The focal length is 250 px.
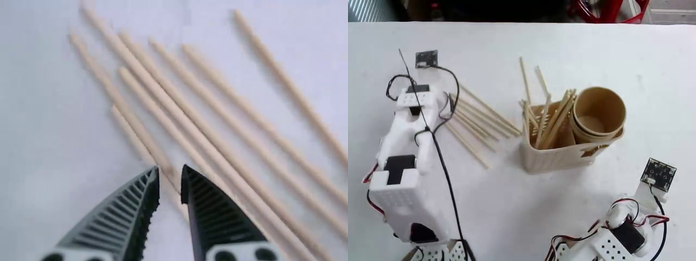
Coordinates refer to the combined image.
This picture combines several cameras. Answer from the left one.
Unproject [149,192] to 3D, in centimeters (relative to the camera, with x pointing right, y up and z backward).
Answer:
(-0.9, -2.9, -11.2)

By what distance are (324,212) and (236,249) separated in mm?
102

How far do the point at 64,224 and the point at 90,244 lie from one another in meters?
0.095

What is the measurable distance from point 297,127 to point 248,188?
4.9 centimetres

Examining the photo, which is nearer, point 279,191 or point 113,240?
point 113,240

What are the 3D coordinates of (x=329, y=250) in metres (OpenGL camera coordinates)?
(0.101, -0.078, -0.156)

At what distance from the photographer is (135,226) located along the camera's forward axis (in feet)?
0.300

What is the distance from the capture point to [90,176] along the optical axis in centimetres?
15.8

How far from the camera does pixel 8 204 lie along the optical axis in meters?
0.160

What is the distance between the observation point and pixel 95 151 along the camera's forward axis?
156 mm

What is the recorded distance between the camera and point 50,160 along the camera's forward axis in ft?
0.512

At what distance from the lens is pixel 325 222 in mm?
153

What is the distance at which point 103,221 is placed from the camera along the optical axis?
0.091 meters

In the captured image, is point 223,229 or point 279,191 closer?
point 223,229

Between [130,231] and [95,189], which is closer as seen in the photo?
[130,231]

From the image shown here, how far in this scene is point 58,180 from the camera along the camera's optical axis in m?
0.158

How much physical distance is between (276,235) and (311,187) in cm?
3.7
